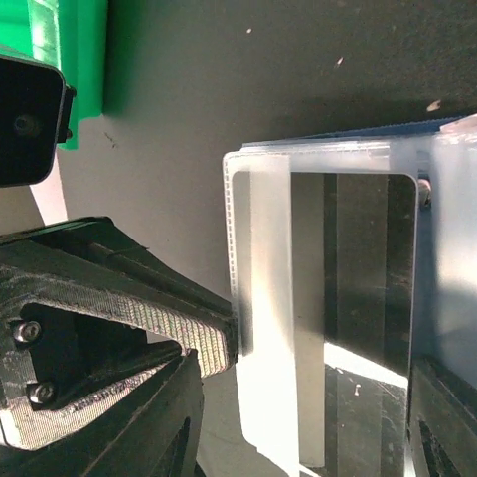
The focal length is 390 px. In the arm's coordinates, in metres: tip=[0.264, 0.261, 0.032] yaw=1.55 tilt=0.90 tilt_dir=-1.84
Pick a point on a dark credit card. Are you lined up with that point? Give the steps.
Dark credit card: at (363, 289)
Spot straight below the gripper: (333, 361)
Error right in the image ≈ 0.007 m
Error up in the image ≈ 0.021 m
Image right, in the arm's axes = (cos(yaw), sin(yaw)) = (cos(1.55), sin(1.55)) = (0.021, 1.000)
Image up, in the arm's axes = (-sin(yaw), cos(yaw)) = (-1.000, 0.021)
Move = error right × image right + error up × image up = 0.007 × (0.021, 1.000) + 0.021 × (-1.000, 0.021) = (-0.021, 0.007) m
Goal = tip + move = (0.264, 0.261) + (-0.021, 0.007) = (0.243, 0.268) m
Distance to move = √((-0.021)² + 0.007²) = 0.022 m
Lined up (within 0.02 m)? 0.022 ≥ 0.02, so no
